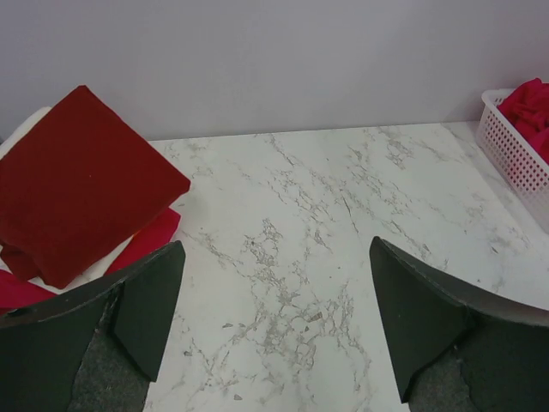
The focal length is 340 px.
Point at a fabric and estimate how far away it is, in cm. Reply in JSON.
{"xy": [84, 182], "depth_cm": 40.7}
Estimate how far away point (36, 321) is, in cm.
6.4
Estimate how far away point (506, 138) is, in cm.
65.9
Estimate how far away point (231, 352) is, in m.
0.449
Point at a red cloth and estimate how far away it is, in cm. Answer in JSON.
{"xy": [157, 235], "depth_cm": 50.5}
